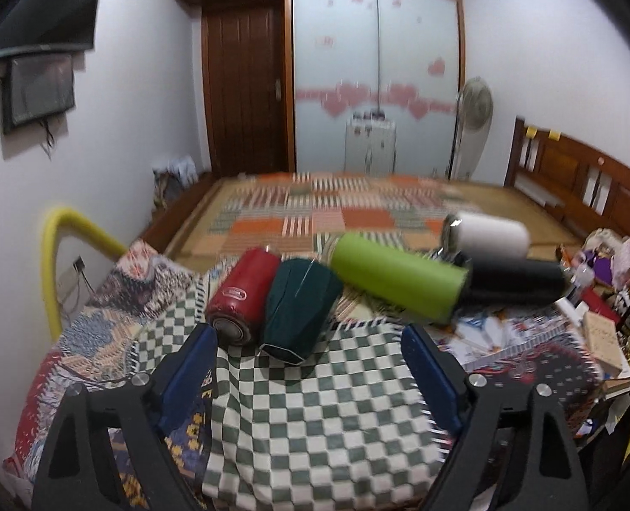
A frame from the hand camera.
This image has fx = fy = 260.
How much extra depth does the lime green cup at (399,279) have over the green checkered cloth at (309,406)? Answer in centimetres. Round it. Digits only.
8

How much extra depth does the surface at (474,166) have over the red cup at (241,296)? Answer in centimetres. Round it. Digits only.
160

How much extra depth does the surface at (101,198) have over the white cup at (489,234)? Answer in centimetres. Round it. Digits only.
71

